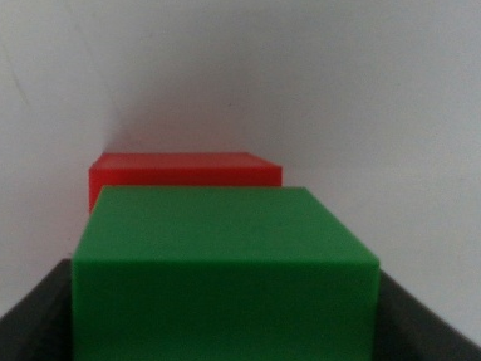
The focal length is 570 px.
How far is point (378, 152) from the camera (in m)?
0.196
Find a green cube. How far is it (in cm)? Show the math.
Position in the image: (225, 276)
Edges: (73, 285), (377, 285)
Span in the image = 377 - 73 = 304 px
Physical span ≈ 5.4 cm
Depth = focal length * physical span / span in the image = 570 * 5.4 / 304 = 10.1 cm
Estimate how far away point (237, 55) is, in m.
0.188
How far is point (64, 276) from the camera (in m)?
0.107
